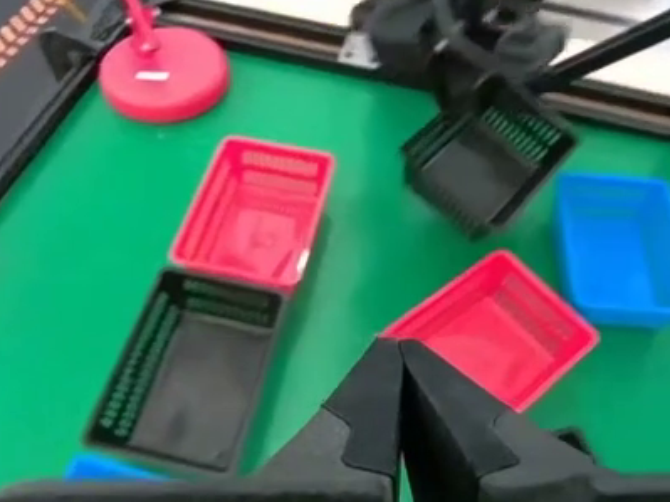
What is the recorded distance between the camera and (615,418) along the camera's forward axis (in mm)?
448

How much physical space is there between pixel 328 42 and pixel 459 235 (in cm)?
31.7

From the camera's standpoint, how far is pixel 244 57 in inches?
27.14

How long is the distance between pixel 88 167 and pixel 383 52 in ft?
1.172

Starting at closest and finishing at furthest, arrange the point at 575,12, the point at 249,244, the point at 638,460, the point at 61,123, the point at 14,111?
the point at 638,460 < the point at 249,244 < the point at 61,123 < the point at 14,111 < the point at 575,12

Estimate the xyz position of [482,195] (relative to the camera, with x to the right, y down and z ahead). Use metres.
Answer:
(0.138, -0.052, 0.505)

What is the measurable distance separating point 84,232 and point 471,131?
392 mm

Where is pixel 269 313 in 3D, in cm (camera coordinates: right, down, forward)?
(-5.5, 5.3, 46.7)

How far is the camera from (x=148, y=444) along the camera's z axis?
42.7 cm

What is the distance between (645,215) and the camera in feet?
1.770

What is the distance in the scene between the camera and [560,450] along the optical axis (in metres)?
0.060

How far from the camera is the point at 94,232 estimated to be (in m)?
0.543

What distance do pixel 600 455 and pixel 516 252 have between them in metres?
0.203

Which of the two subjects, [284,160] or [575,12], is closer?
[284,160]

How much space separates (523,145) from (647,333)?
212mm

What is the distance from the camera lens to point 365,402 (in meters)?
0.074

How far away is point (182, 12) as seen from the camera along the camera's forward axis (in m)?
0.718

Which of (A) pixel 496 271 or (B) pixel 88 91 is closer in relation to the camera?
(A) pixel 496 271

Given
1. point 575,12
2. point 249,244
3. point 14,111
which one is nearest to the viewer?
point 249,244

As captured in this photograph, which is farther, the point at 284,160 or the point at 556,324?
the point at 284,160

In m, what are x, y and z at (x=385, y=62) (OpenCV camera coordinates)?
(0.038, -0.140, 0.407)

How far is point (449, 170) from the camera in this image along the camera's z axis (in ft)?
1.681

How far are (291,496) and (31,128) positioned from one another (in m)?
0.668
